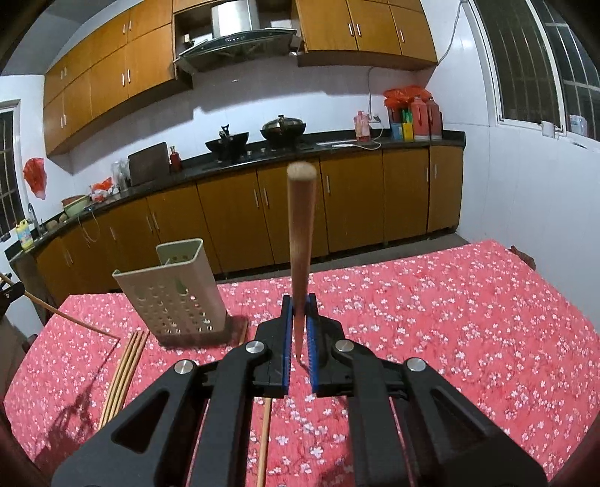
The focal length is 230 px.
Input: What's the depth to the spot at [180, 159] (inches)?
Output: 64.4
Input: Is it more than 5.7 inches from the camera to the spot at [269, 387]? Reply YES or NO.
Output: NO.
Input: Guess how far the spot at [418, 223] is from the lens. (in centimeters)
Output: 156.7
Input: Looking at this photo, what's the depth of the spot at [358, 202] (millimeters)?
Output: 1439
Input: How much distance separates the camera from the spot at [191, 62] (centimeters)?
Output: 111.3
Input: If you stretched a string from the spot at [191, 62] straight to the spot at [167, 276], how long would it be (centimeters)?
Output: 168.4
